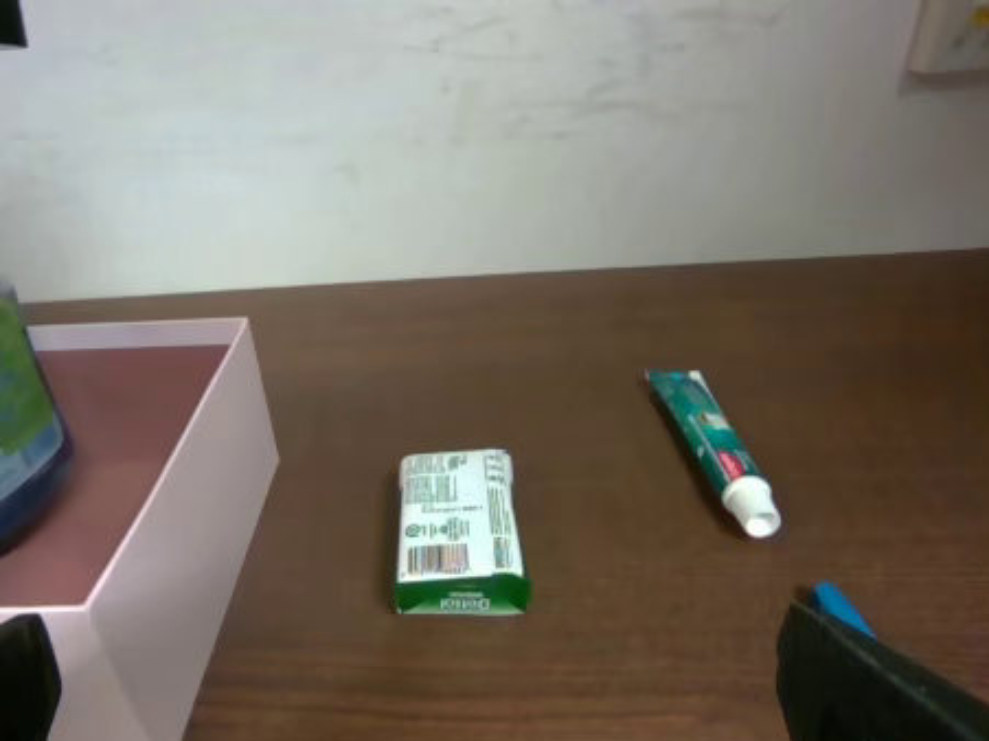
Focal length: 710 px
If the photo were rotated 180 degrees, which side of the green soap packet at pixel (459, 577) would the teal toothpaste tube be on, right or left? Left.
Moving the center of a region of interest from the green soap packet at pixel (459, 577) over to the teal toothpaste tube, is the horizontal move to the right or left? Right.
